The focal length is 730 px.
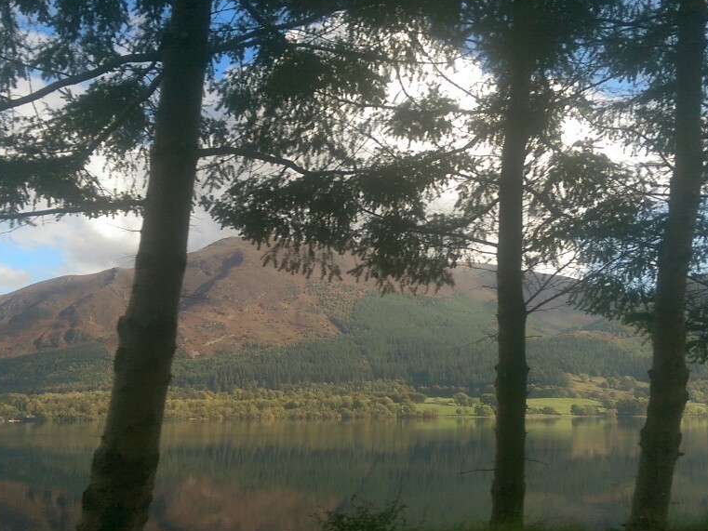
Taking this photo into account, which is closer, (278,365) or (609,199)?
(609,199)

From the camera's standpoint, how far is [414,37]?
24.0 ft

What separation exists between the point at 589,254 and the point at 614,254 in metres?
0.27

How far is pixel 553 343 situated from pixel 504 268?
74.2 feet

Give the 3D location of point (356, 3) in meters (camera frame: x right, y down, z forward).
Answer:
(0.03, -2.37, 6.75)

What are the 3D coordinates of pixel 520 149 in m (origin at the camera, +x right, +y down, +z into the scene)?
(1.57, -1.09, 6.93)

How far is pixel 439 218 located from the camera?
7.43 metres

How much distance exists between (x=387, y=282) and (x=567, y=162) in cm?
214

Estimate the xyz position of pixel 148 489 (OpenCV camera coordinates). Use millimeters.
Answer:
(-1607, 1755, 5708)

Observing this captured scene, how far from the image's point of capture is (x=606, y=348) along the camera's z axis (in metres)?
25.9

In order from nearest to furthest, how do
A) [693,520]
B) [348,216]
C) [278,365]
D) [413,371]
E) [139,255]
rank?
[693,520] < [139,255] < [348,216] < [413,371] < [278,365]

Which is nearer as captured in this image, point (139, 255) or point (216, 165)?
point (139, 255)

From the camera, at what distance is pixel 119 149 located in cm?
821

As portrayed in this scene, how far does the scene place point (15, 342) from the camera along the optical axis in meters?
37.9

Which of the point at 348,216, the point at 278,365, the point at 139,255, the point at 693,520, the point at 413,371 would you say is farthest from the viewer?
the point at 278,365

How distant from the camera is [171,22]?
22.6 feet

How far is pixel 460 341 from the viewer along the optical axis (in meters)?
33.0

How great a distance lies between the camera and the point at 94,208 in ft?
23.9

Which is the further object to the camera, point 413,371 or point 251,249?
point 413,371

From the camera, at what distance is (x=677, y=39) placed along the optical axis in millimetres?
7356

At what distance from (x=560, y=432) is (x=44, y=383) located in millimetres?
20813

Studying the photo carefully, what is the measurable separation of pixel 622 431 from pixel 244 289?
29.2m

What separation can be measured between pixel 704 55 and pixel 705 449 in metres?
12.3
